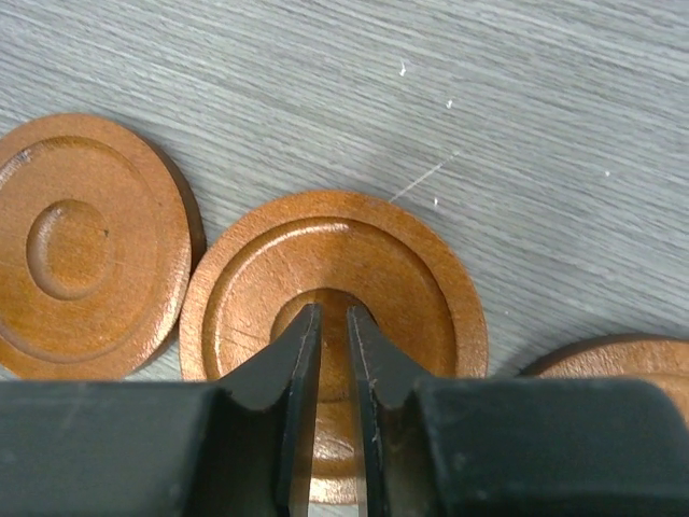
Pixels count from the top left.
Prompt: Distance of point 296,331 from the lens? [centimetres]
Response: 11.3 cm

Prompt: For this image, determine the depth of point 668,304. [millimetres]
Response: 136 mm

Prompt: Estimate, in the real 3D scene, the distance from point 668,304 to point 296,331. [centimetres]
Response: 12.1 cm

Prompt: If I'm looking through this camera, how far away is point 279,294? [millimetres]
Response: 151 mm

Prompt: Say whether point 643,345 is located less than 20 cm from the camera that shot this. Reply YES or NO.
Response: YES

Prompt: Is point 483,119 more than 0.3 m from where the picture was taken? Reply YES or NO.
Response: NO

